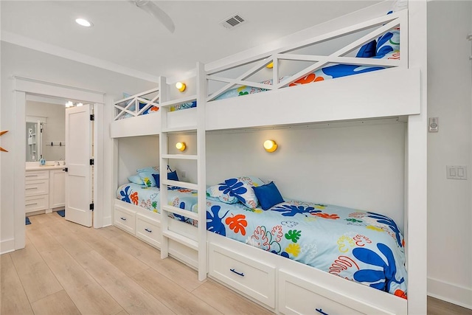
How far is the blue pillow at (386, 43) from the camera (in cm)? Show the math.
Edge pixels: (399, 28), (375, 57)
Physical size ≈ 22.1 cm
Apparent size = √((399 − 375)² + (57 − 28)²) = 38 px
Focal length ≈ 220 px
Distance = focal length × physical size / apparent size = 220 × 22.1 / 38 = 127.9 cm
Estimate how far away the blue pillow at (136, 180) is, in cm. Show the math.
Edge pixels: (127, 178), (143, 182)
Physical size ≈ 27.9 cm
Apparent size = √((143 − 127)² + (182 − 178)²) = 16 px
Distance = focal length × physical size / apparent size = 220 × 27.9 / 16 = 383.6 cm
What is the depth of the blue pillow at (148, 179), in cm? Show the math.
Edge pixels: (137, 173), (158, 173)
Physical size ≈ 32.5 cm
Apparent size = 158 − 137 = 21 px
Distance = focal length × physical size / apparent size = 220 × 32.5 / 21 = 340.5 cm
